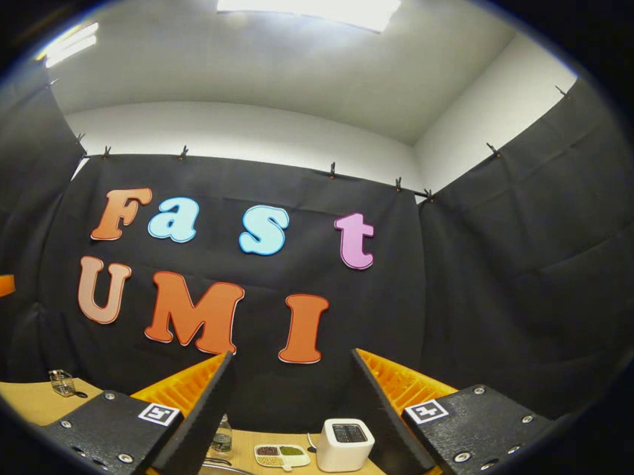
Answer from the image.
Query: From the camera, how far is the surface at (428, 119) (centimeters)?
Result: Approximately 183.3 centimeters.
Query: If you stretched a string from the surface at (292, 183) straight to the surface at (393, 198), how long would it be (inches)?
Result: That's roughly 21.0 inches.
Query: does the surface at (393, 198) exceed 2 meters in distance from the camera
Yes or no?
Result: no
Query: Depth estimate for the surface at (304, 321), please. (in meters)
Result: I'd say 0.813 meters.
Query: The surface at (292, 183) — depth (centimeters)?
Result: Depth: 111.4 centimeters.
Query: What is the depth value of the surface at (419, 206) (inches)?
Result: That's 50.3 inches.
